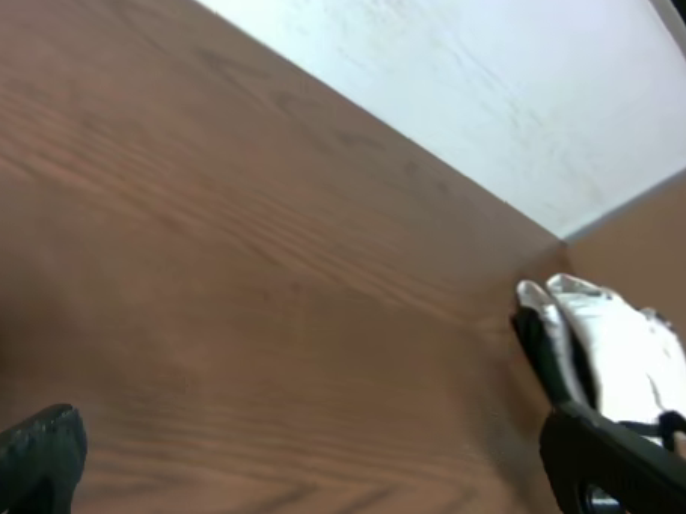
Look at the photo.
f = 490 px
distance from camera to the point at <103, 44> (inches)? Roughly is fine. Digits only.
16

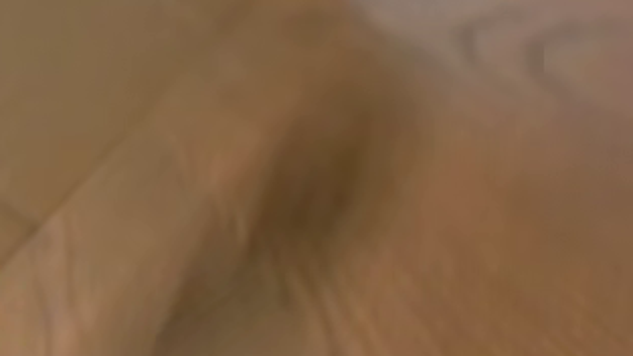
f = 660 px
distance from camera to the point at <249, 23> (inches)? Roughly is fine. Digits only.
36

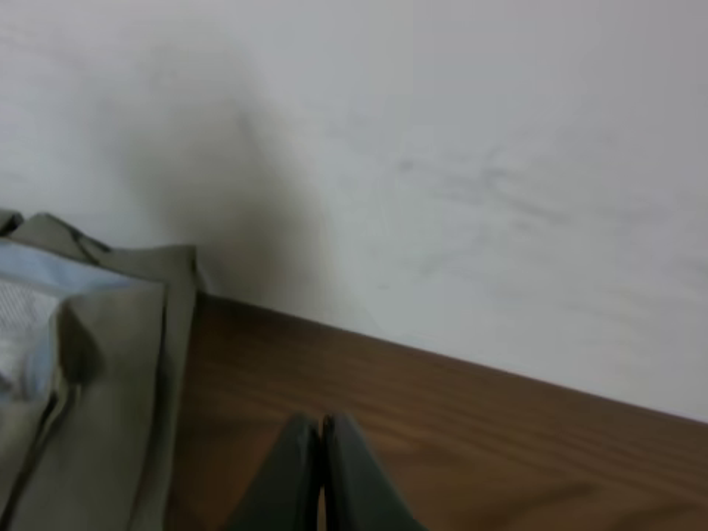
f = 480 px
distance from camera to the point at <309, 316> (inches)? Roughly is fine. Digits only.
12

